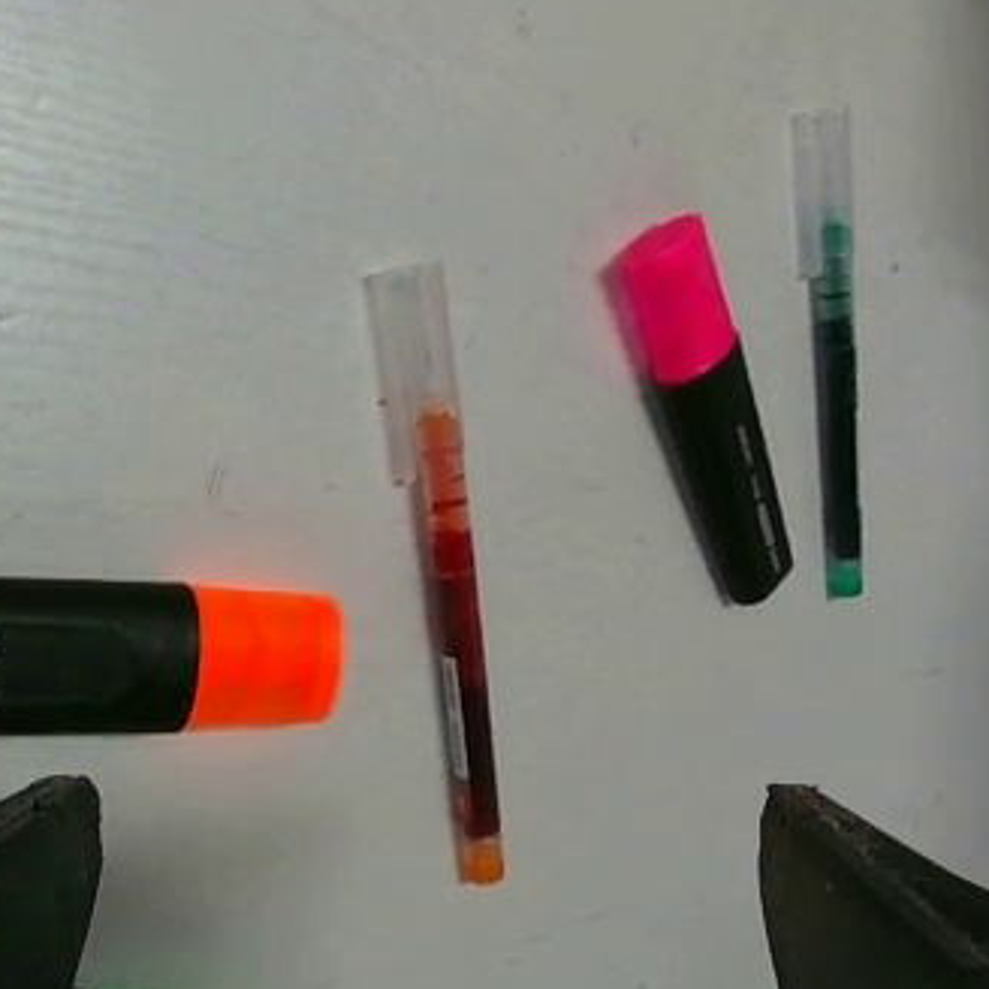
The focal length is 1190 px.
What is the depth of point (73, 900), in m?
0.141
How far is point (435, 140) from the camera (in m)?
0.244
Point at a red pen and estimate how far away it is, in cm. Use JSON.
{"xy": [405, 300], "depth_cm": 24.2}
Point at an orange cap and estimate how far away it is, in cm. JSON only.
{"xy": [269, 646], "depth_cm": 22.1}
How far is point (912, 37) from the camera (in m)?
0.351
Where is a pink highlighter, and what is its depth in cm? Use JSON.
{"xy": [673, 287], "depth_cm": 28.0}
